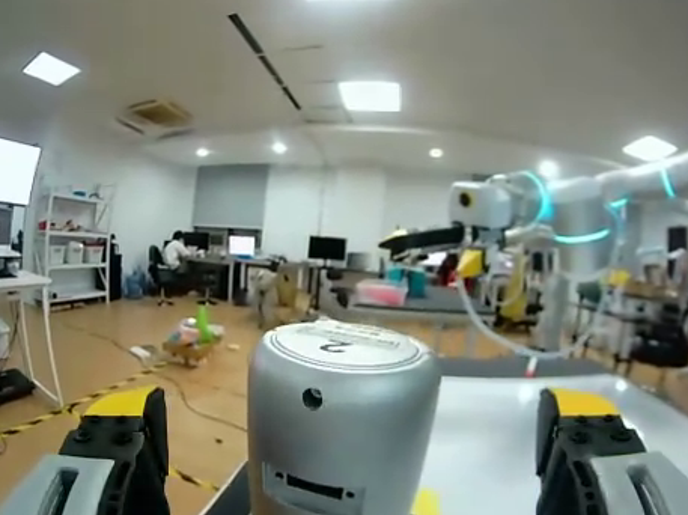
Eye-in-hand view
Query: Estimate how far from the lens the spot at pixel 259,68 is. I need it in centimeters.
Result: 254.6 cm
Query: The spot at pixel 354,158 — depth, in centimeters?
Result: 487.3 cm
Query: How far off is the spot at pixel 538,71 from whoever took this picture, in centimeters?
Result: 204.1 cm
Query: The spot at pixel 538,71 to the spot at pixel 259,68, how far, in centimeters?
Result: 252.9 cm
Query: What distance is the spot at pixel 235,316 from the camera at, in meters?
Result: 4.020 m
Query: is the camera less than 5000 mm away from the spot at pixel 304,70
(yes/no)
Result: yes
